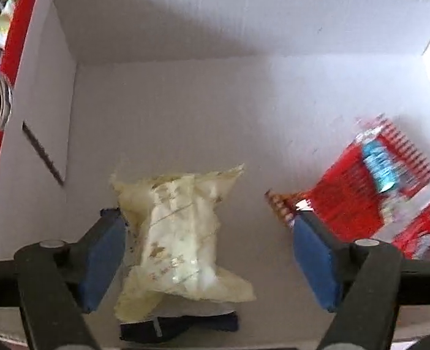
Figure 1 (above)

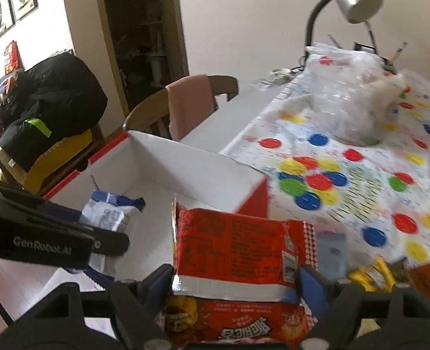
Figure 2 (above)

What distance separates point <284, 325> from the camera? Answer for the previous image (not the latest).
~9.6 inches
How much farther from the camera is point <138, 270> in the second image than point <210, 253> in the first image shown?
5.8 inches
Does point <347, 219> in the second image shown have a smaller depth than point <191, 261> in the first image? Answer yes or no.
No
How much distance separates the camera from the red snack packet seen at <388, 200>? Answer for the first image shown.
~9.4 inches
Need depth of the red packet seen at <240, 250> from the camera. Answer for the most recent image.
~4.9 inches
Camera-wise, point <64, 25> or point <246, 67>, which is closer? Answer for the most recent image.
Point <246, 67>
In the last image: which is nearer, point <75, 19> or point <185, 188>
Point <185, 188>
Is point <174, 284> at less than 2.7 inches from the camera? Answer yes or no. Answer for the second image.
No
